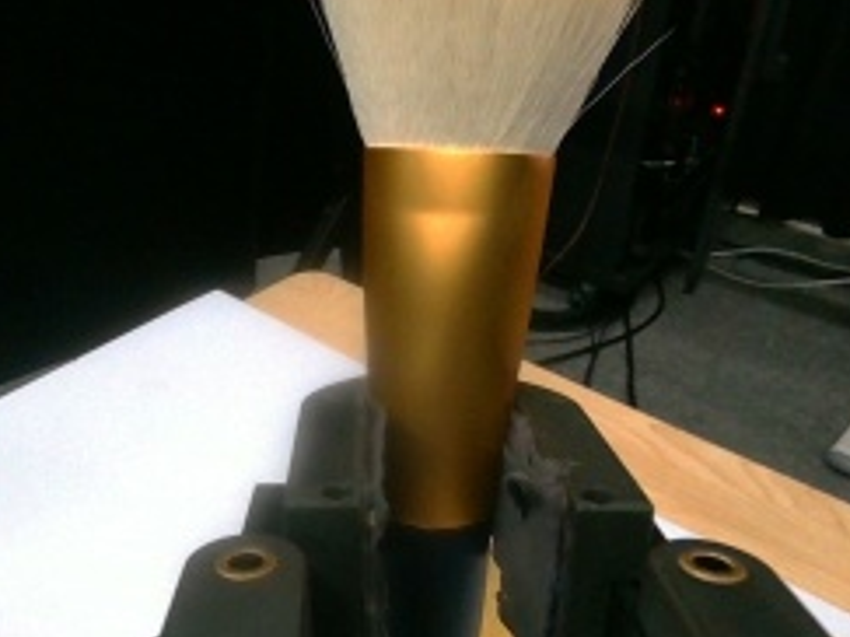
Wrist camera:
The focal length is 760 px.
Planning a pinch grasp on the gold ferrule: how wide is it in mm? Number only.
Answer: 16
